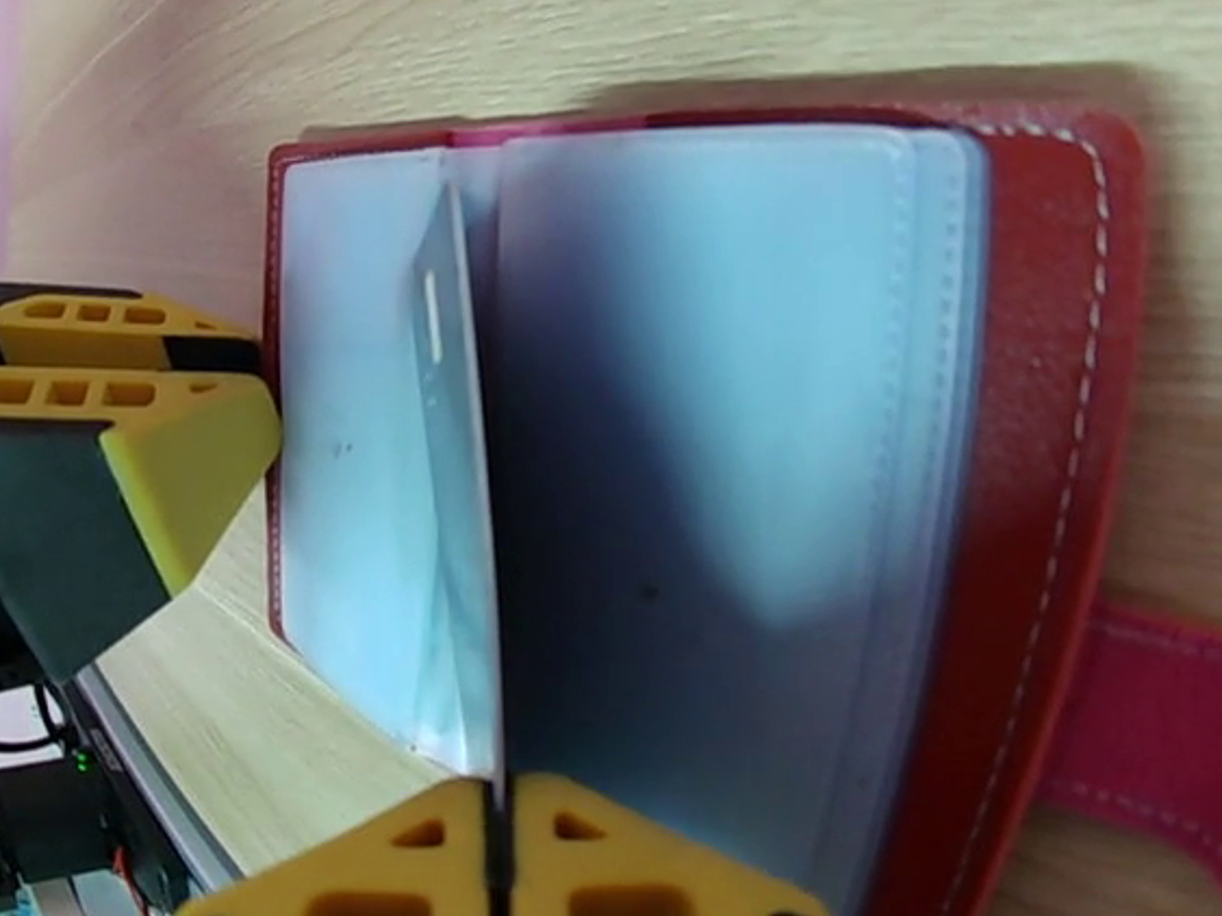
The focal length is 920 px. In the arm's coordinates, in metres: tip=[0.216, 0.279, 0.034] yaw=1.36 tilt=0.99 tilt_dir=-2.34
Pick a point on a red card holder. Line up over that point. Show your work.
Red card holder: pixel (1066, 161)
Where the gripper would land: (615, 774)
Offset right in the picture ≈ 0.049 m
Offset up in the picture ≈ 0.066 m
Picture right, in the arm's axes = (cos(yaw), sin(yaw)) = (cos(1.36), sin(1.36)) = (0.209, 0.978)
Picture up, in the arm's axes = (-sin(yaw), cos(yaw)) = (-0.978, 0.209)
Move = offset right × picture right + offset up × picture up = 0.049 × (0.209, 0.978) + 0.066 × (-0.978, 0.209) = (-0.054, 0.062) m
New position = tip + move = (0.216, 0.279) + (-0.054, 0.062) = (0.162, 0.341) m
Length of the move = √((-0.054)² + 0.062²) = 0.082 m
Lined up before moving (within 0.02 m)? 0.082 ≥ 0.02, so no
